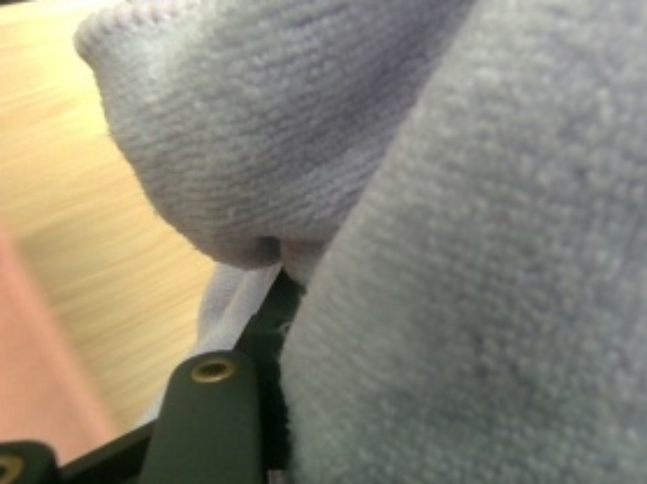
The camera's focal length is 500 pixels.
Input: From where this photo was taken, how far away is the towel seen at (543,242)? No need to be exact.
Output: It's roughly 5 centimetres from the lens.
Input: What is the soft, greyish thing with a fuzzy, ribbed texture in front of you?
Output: It looks like a towel or cleaning cloth.
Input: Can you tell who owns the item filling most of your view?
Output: No, I can't tell who owns it from this photo.
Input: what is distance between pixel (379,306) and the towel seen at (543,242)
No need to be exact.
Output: I get 2 centimetres.
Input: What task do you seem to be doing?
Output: Handling a cloth
